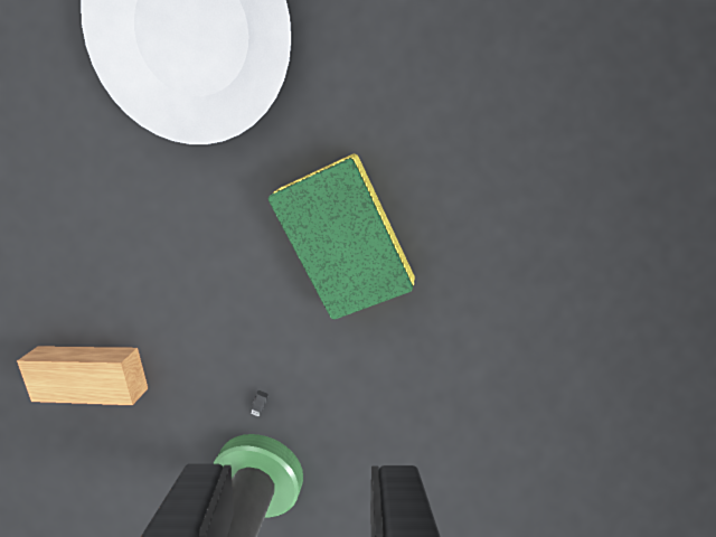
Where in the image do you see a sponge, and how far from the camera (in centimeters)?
(342, 237), 40.4 centimeters

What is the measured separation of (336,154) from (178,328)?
0.223m

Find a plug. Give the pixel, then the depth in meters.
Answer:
[258, 403], 0.497 meters

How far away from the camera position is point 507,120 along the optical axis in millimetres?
376

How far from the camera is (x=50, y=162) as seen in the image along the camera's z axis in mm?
448

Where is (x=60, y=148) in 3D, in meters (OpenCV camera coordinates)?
(-0.248, -0.100, 0.441)

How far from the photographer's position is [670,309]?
40.7 centimetres

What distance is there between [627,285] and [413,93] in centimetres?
21.9

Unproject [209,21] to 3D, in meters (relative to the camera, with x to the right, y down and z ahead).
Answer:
(-0.107, -0.178, 0.381)

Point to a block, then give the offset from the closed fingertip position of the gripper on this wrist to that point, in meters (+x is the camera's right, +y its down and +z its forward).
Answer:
(84, 375), offset (-0.243, 0.052, 0.379)

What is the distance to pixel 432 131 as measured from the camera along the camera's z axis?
0.387m

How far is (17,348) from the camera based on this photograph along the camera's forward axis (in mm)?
530

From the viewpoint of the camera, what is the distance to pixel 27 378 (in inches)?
19.91

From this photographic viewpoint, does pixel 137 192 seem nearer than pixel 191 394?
Yes

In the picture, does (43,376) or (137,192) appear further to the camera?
(43,376)

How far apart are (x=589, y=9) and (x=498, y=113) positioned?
0.083 meters

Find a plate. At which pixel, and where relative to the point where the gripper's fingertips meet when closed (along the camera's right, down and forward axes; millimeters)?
(190, 62), offset (-112, -201, 280)

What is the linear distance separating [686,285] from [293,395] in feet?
1.116

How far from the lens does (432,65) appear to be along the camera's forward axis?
371 millimetres

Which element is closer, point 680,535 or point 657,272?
point 657,272

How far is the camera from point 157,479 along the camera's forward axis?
1.858ft
